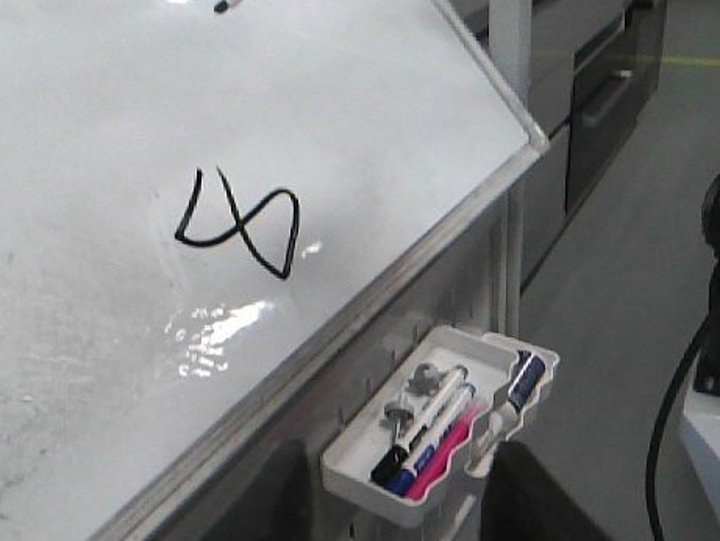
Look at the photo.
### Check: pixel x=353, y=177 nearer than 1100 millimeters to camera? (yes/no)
yes

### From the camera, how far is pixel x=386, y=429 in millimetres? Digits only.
619

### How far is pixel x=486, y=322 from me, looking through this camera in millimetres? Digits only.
847

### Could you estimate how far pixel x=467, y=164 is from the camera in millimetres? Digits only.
634

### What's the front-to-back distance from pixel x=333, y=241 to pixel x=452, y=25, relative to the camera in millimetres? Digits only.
206

